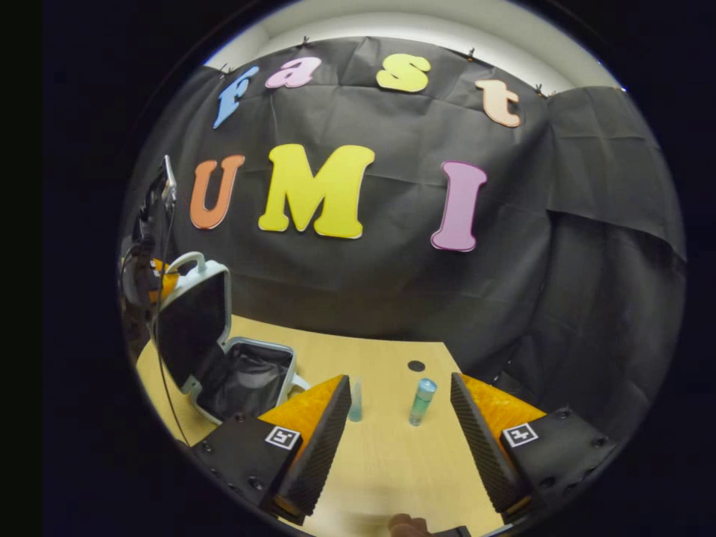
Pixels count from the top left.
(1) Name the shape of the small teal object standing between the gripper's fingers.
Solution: A cylinder
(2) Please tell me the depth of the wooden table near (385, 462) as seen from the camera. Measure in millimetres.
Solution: 324
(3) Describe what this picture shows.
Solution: A fisheye view shows a two-fingered gripper over a light wooden table with an open case and a small teal-and-clear cylindrical object, in front of a black cloth backdrop with colorful letters.
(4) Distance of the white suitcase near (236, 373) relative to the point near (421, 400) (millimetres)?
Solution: 454
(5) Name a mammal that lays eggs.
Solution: The platypus is a mammal that lays eggs.
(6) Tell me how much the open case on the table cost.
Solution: I can't tell the case's price from the photo.
